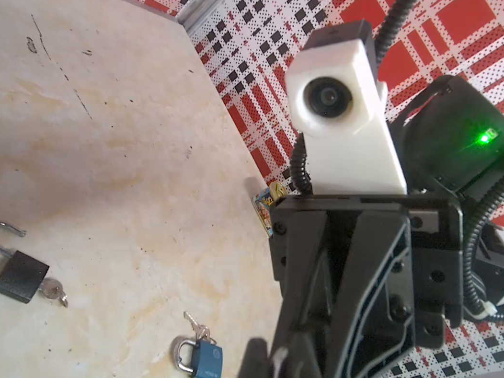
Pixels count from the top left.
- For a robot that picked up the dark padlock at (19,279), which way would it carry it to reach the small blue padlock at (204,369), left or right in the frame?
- right
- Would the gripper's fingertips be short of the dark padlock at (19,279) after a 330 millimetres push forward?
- no
